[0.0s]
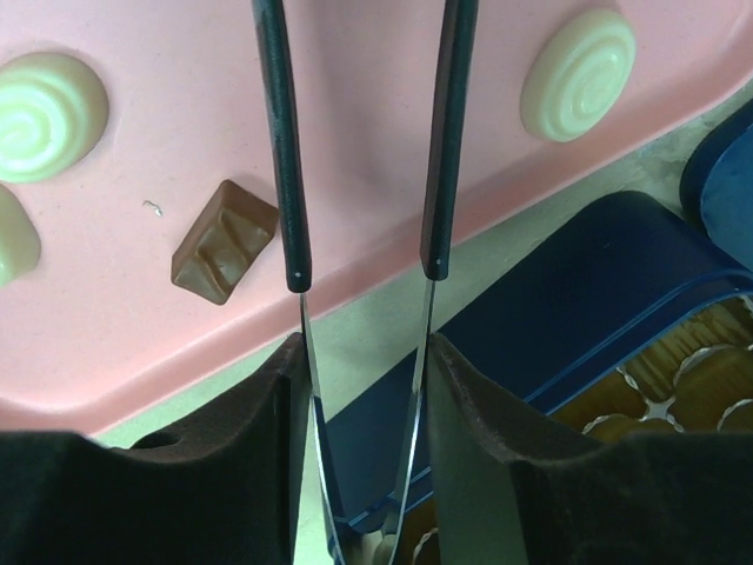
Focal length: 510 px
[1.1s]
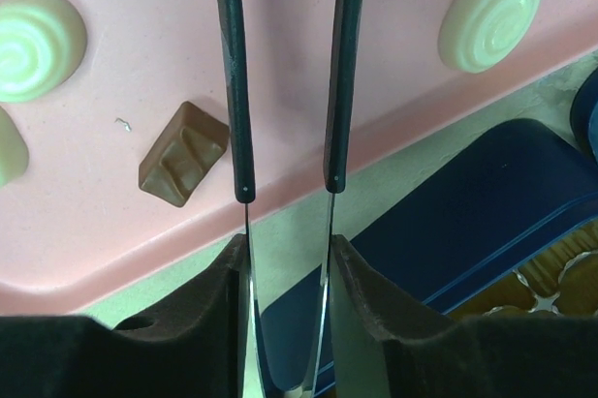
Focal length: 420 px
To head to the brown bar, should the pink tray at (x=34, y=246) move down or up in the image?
Up.

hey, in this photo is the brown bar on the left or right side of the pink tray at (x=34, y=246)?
Right.

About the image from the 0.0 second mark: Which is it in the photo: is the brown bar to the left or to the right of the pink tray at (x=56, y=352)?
Right.

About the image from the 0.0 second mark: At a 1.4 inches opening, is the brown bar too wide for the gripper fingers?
Nope.

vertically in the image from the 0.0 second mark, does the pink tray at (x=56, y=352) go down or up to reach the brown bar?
Up.

